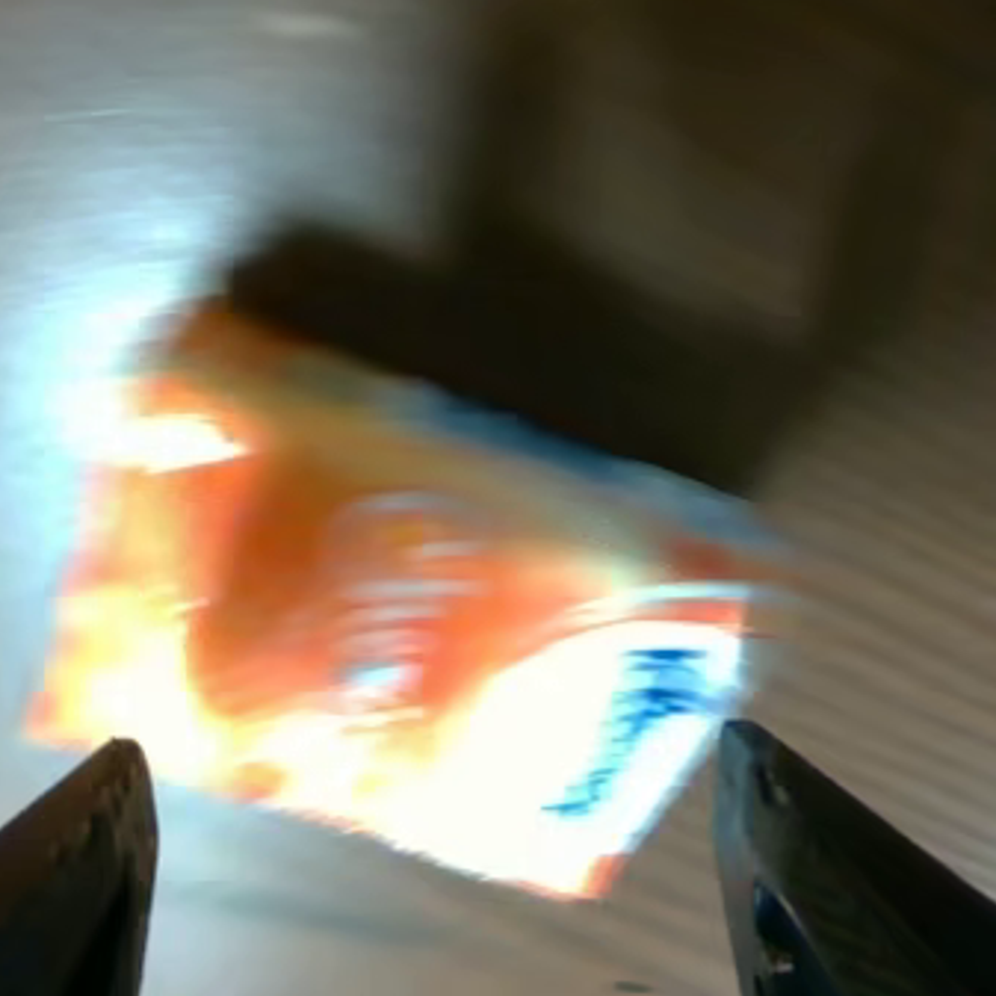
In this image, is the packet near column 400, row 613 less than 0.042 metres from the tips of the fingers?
Yes
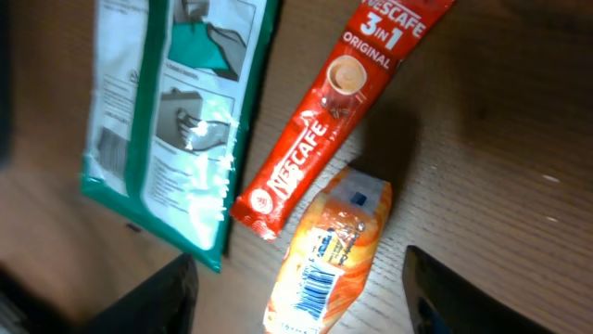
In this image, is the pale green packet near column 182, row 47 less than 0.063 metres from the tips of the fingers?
No
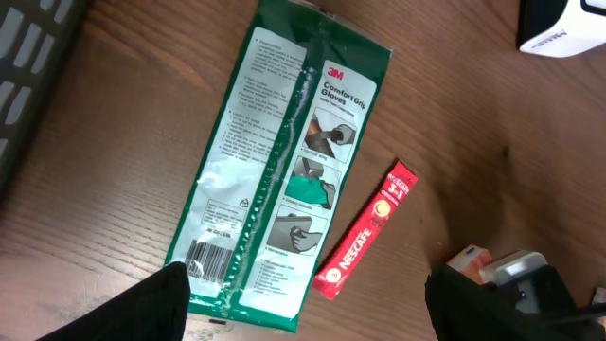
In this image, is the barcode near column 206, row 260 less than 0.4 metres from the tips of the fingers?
Yes
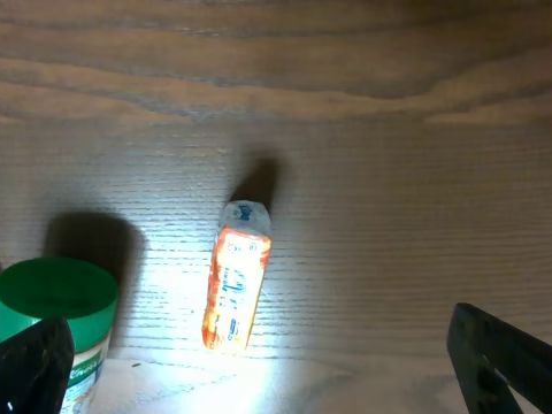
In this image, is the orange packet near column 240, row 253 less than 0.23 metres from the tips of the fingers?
Yes
